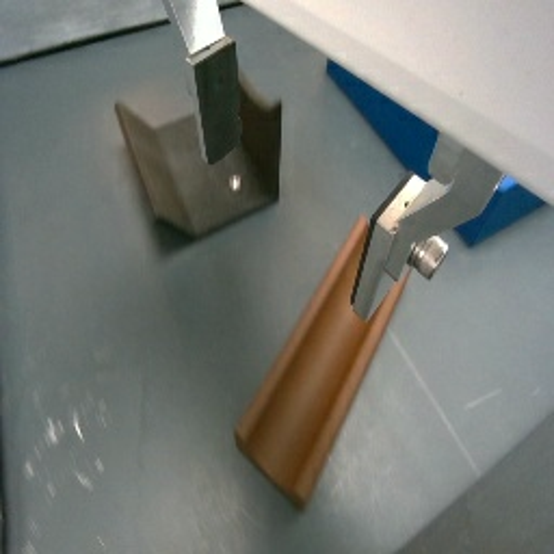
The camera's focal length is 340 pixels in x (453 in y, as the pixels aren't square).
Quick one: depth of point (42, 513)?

Point (42, 513) sits about 18.7 cm away.

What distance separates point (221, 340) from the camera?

The camera is 23.8 cm from point (221, 340).

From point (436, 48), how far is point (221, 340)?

I'd say 19.7 cm.

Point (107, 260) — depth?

It's about 26.7 cm away.

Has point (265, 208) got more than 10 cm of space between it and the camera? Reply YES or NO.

YES

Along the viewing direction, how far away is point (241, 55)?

Maybe 41.4 cm.

